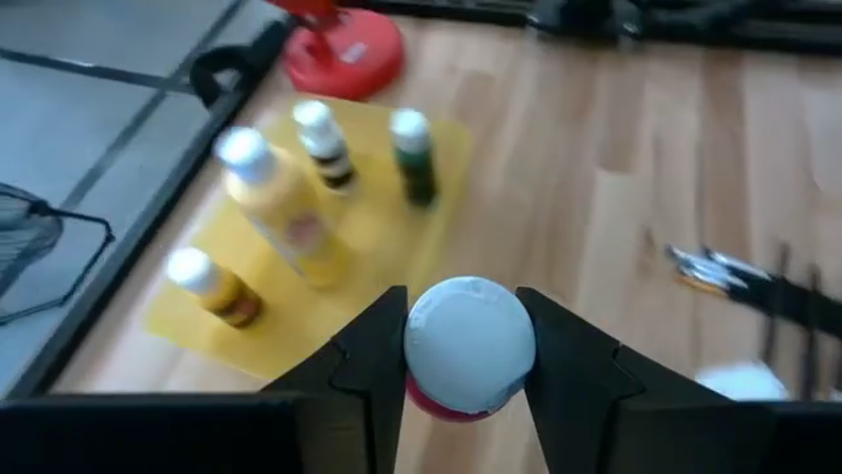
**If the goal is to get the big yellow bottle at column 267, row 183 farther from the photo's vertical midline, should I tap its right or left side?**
right

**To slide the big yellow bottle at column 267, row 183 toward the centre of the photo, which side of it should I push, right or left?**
left

